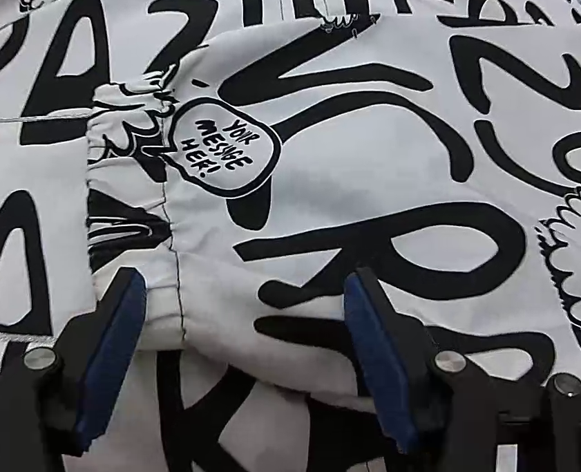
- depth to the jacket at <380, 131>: 16.7 centimetres.
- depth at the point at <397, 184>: 15.9 centimetres.
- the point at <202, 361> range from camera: 13.5 centimetres.
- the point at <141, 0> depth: 20.3 centimetres.
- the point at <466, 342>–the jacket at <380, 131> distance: 8.9 centimetres.
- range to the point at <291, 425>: 12.7 centimetres.
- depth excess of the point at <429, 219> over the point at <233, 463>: 3.3 centimetres.
